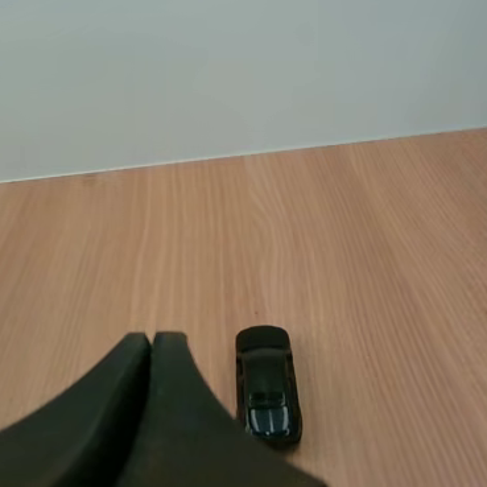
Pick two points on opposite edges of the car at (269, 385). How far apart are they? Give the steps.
Real span ~ 2.7 cm
Edges: (238, 387), (296, 385)
Span in pixels = sqrt((296 - 238)**2 + (387 - 385)**2) = 58 px
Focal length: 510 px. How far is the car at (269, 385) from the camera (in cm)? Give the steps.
Distance = focal length * real span / span in pixels = 510 * 2.7 / 58 = 23.7 cm
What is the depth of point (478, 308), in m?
0.274
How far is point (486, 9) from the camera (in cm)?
36.9
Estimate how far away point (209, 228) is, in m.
0.359
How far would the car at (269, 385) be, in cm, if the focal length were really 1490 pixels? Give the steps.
Distance = focal length * real span / span in pixels = 1490 * 2.7 / 58 = 69.4 cm
